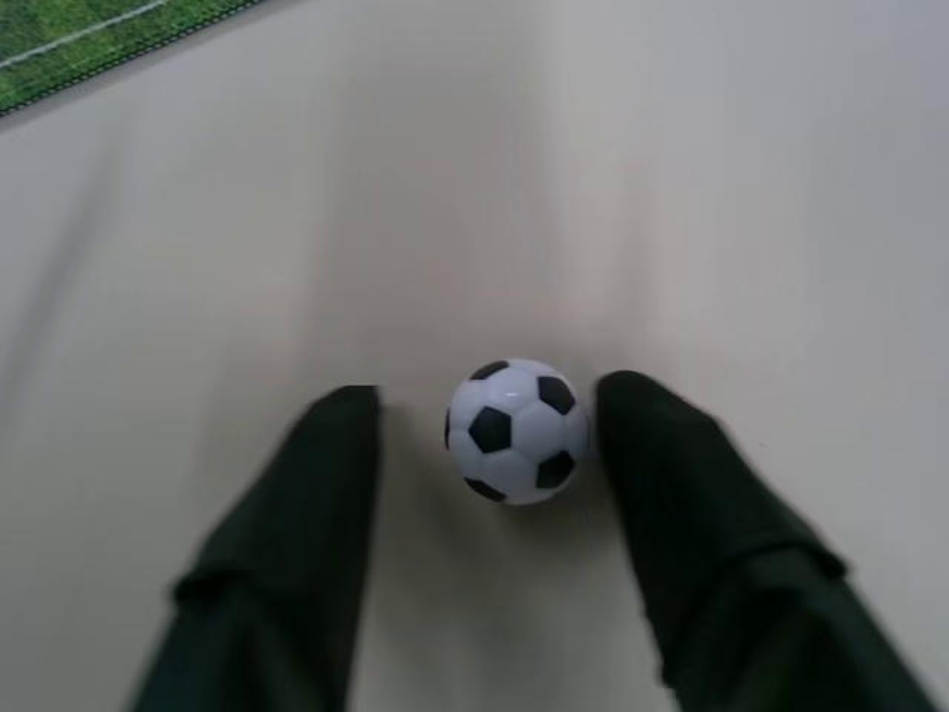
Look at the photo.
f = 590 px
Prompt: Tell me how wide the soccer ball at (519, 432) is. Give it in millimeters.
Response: approximately 21 millimeters

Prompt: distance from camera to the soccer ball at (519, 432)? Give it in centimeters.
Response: approximately 8.5 centimeters

